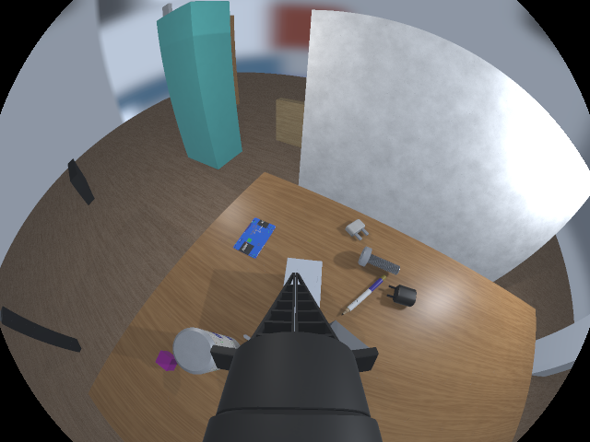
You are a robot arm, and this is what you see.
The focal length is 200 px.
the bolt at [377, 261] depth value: 342 mm
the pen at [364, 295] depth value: 317 mm
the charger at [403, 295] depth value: 301 mm
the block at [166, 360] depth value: 209 mm
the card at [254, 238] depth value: 391 mm
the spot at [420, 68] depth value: 305 mm
